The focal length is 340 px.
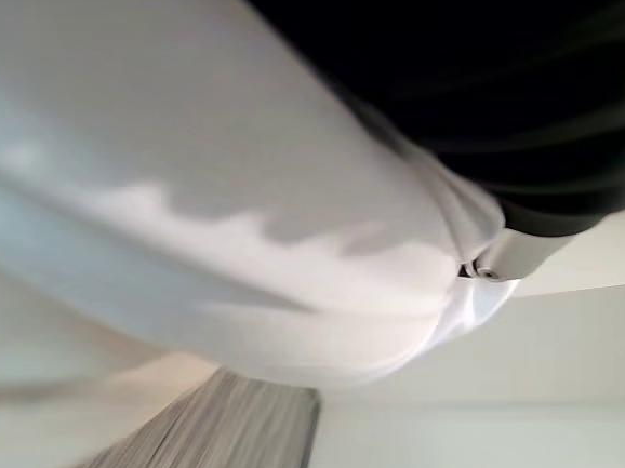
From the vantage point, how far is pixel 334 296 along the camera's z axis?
8.7cm

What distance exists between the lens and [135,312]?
3.38 inches

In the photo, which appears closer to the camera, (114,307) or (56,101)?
(56,101)

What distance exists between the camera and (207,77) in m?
0.078

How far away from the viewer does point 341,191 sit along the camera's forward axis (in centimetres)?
8.1

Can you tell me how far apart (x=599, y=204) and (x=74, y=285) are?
12.8 cm

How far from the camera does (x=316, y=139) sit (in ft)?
0.248

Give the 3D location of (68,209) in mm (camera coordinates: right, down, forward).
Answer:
(-47, -5, 66)

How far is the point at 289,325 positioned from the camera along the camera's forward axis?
89mm

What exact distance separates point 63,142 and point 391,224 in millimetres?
71

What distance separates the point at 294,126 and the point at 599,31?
0.072 meters

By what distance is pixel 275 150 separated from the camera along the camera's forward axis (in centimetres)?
7.4

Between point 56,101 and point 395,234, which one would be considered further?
point 395,234

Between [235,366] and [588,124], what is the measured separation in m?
0.105

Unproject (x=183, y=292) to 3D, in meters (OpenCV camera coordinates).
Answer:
(-0.031, 0.014, 0.081)

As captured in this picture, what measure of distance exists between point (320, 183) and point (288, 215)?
0.035ft

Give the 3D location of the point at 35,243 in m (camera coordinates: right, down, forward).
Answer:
(-0.060, 0.002, 0.072)

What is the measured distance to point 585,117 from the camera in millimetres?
74

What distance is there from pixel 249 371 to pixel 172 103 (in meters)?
0.073

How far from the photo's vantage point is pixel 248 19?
7.7 centimetres
